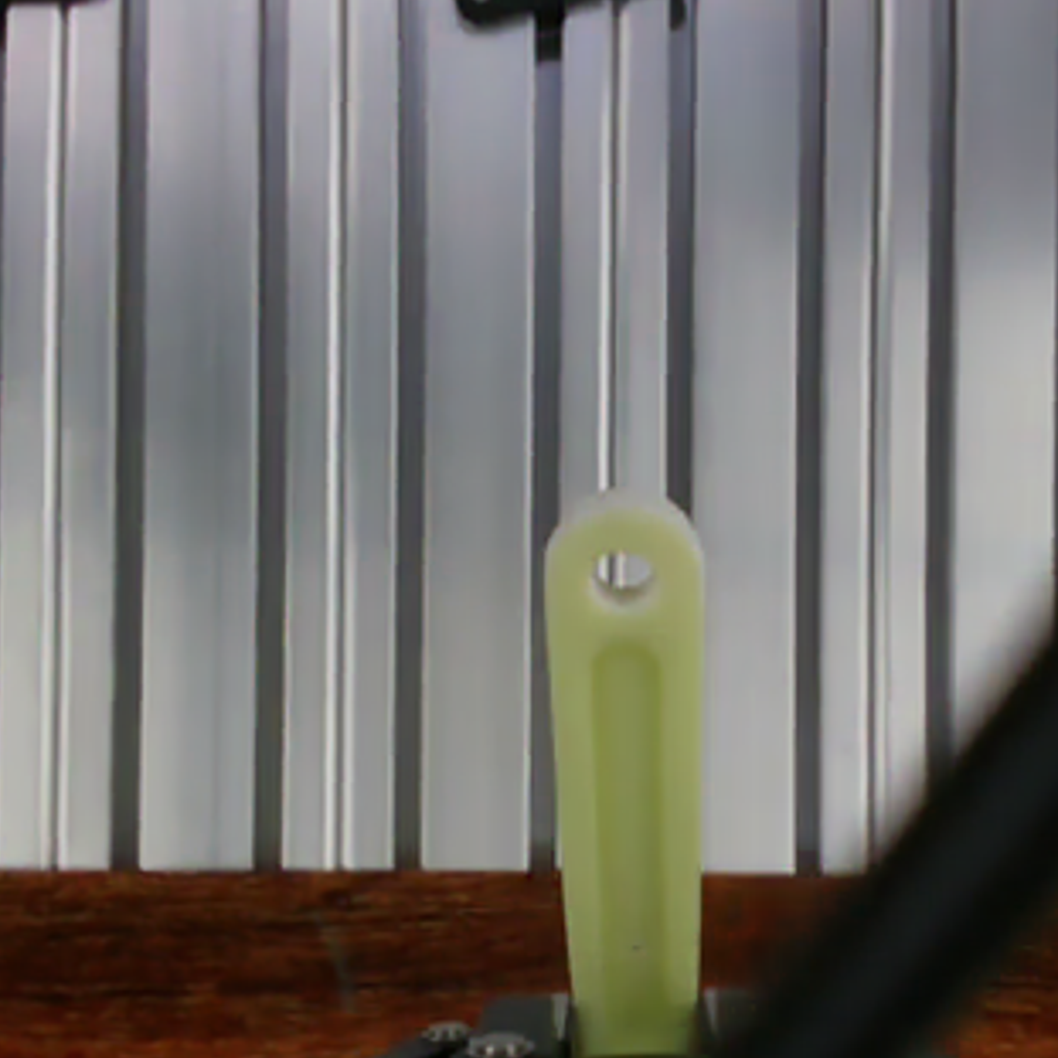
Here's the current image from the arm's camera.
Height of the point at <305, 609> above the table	0 mm
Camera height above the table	453 mm
